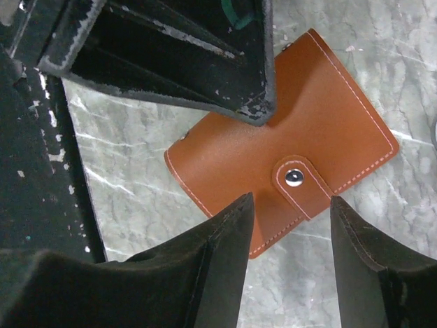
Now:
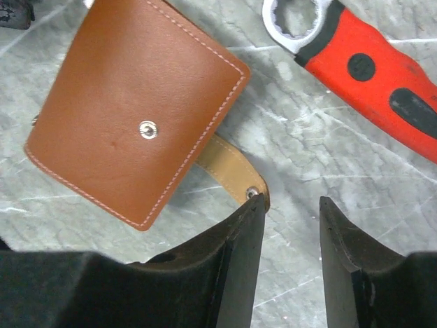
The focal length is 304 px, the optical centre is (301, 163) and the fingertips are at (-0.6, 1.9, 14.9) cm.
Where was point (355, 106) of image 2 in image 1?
out of view
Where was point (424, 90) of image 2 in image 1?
out of view
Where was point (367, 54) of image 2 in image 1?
out of view
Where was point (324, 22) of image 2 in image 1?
out of view
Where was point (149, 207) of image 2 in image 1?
[263, 240]
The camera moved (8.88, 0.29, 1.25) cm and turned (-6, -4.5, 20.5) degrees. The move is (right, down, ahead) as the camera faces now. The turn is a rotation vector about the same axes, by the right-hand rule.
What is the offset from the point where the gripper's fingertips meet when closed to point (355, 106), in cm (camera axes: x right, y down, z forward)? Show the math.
Match in image 1: out of view, so can't triangulate
Depth: about 15.6 cm
Right of the camera = (x - centre x) * depth / focal length = (355 - 301) * 15.6 / 304 = 2.8 cm
Down from the camera = (y - centre y) * depth / focal length = (106 - 163) * 15.6 / 304 = -2.9 cm
From the fingertips = (right, down, depth) - fingertips = (2.8, -2.9, 15.6) - (-0.6, 1.9, 14.9) = (3.4, -4.8, 0.7) cm
Between the fingers? no
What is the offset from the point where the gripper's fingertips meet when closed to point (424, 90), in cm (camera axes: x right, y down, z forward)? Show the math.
Match in image 1: out of view, so can't triangulate
Depth: about 15.0 cm
Right of the camera = (x - centre x) * depth / focal length = (424 - 301) * 15.0 / 304 = 6.1 cm
Down from the camera = (y - centre y) * depth / focal length = (90 - 163) * 15.0 / 304 = -3.6 cm
From the fingertips = (right, down, depth) - fingertips = (6.1, -3.6, 15.0) - (-0.6, 1.9, 14.9) = (6.7, -5.5, 0.1) cm
Between the fingers? no
